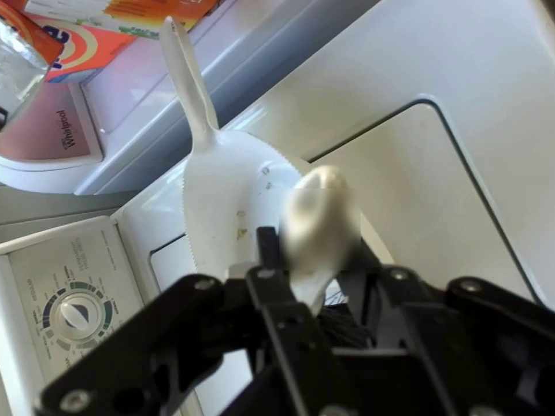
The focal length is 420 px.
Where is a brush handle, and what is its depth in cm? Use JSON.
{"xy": [321, 219], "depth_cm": 14.5}
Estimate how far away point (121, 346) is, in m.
0.094
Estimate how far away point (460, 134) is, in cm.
32.2
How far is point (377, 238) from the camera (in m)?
0.365
